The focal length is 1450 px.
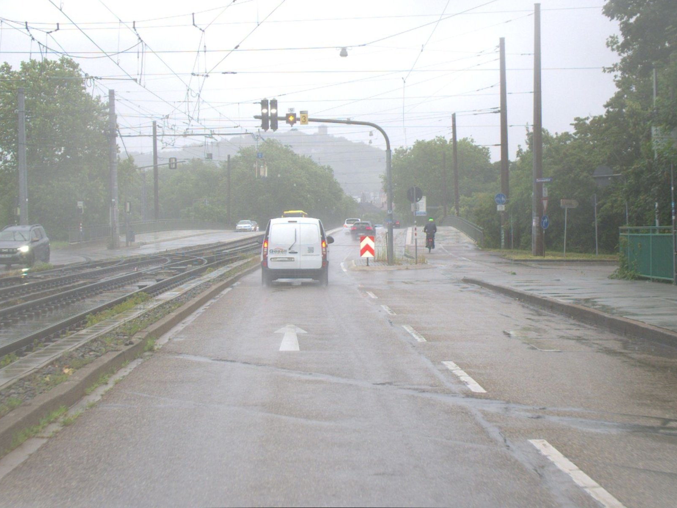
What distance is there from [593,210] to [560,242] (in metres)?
4.29

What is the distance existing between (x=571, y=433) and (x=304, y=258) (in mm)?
26147

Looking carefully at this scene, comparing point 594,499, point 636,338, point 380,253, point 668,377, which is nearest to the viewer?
point 594,499

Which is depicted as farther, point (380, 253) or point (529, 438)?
point (380, 253)

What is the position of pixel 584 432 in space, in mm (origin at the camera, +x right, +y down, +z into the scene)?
(1829, 1316, 10787)

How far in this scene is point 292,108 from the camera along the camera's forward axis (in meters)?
53.7

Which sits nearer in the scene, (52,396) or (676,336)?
(52,396)

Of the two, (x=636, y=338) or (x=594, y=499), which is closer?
(x=594, y=499)

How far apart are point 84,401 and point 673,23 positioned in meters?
27.3

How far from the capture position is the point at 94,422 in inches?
437

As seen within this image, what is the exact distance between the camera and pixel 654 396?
13223 millimetres

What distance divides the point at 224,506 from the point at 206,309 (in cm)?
1807

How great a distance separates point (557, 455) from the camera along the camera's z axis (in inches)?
384

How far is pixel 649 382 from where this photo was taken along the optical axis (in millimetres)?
14395

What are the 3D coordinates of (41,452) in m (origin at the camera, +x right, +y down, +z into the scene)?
(-2.00, 1.33, 9.76)

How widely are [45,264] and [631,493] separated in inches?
1581

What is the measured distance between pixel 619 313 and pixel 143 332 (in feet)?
26.4

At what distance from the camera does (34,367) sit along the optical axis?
1416 cm

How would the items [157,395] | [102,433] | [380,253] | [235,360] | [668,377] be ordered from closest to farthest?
[102,433] → [157,395] → [668,377] → [235,360] → [380,253]

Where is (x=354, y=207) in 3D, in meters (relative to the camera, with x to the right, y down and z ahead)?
(0.58, -1.66, 52.20)

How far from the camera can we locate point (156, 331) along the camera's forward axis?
1867 centimetres

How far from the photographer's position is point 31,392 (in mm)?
12157

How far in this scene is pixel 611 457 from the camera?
973cm
